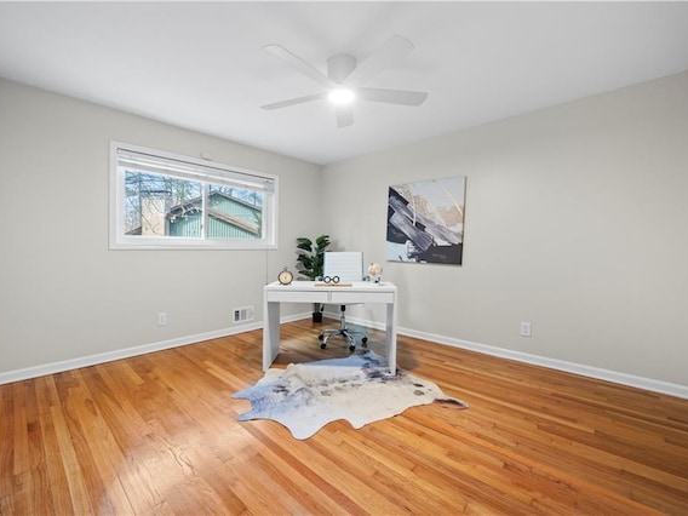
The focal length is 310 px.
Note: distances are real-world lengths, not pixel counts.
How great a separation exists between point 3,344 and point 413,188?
4142mm

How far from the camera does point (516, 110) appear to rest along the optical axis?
9.88 feet

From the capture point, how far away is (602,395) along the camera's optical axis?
243 cm

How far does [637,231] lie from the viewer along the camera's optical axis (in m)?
2.55

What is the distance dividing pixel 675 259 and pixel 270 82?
3.38m

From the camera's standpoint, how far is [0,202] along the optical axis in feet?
7.76

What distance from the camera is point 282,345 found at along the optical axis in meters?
3.46

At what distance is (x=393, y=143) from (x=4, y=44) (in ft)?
11.4

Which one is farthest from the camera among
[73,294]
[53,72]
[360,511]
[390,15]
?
[73,294]

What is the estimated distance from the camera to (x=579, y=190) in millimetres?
2800

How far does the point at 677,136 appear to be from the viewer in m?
2.40

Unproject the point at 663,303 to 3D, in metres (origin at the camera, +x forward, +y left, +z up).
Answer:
(2.47, -2.45, -0.35)

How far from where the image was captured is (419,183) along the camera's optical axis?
3.80m

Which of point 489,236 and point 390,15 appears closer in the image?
point 390,15

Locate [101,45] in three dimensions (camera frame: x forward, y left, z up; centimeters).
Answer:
(199, 159, 139)

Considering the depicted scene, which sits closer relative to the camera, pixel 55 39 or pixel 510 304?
pixel 55 39

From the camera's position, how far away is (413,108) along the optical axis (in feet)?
9.76

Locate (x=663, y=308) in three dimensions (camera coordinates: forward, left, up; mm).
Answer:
(2463, -2444, -385)

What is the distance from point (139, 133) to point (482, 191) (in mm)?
3581

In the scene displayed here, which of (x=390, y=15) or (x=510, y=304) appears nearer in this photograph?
(x=390, y=15)

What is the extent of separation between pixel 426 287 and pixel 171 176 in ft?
10.5

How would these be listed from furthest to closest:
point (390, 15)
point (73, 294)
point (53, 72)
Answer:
point (73, 294)
point (53, 72)
point (390, 15)

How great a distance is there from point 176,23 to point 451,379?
320 centimetres
